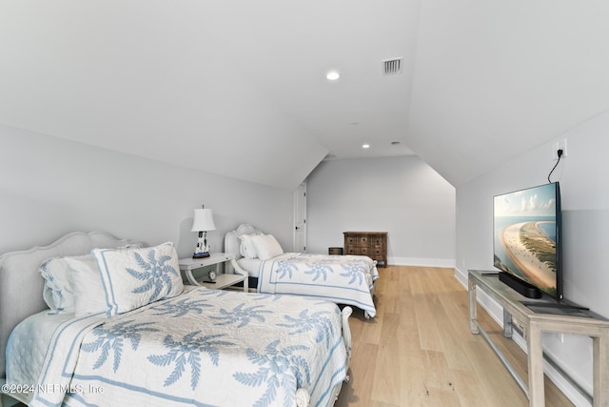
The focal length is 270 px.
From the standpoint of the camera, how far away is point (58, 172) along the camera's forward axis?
210 cm

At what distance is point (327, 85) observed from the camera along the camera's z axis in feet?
9.41

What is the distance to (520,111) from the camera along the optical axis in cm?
195

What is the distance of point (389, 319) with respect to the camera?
3283mm

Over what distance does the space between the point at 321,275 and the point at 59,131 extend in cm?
290

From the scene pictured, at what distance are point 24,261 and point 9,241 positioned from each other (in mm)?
184

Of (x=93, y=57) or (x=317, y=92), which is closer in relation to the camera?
(x=93, y=57)

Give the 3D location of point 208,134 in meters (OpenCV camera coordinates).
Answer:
(-1.10, -0.79, 3.10)

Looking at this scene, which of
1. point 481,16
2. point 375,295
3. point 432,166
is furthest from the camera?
point 432,166

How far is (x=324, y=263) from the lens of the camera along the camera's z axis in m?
3.65

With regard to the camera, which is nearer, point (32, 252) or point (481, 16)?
point (481, 16)

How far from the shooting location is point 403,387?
201cm

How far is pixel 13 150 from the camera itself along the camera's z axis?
1860 millimetres

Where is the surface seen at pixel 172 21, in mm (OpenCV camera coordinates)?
(-883, -1218, 1808)

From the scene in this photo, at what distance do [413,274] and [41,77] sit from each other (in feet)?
19.7

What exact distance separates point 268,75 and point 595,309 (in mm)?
3010

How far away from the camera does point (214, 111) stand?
9.31 ft

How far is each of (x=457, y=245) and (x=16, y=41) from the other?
20.1 ft

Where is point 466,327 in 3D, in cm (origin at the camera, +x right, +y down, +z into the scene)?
(181, 138, 301)

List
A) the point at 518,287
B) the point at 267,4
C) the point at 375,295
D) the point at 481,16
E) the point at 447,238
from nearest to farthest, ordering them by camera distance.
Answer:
1. the point at 481,16
2. the point at 267,4
3. the point at 518,287
4. the point at 375,295
5. the point at 447,238

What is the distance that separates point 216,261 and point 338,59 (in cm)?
253

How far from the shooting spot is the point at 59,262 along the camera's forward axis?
74.2 inches

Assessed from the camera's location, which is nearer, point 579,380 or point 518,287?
point 579,380
